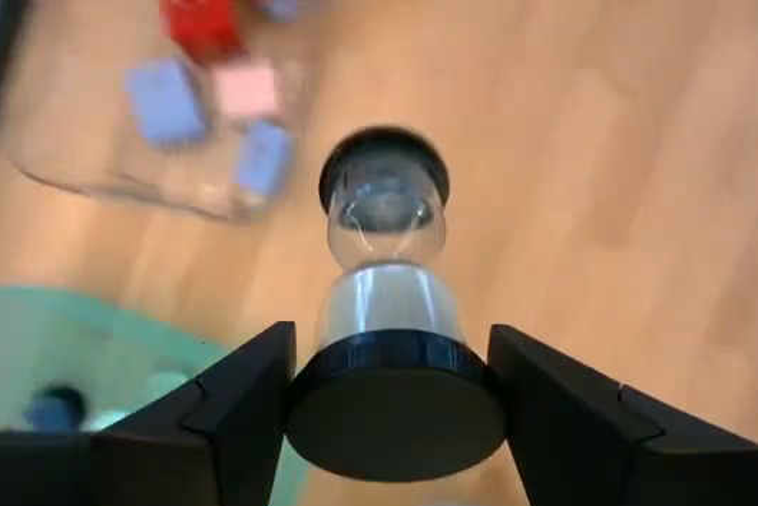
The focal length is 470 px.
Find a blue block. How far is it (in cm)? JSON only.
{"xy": [168, 109], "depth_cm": 34.1}
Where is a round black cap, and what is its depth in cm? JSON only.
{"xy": [394, 407], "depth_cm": 8.7}
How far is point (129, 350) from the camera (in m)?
0.382
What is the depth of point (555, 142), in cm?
37.4
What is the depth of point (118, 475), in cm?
4.0
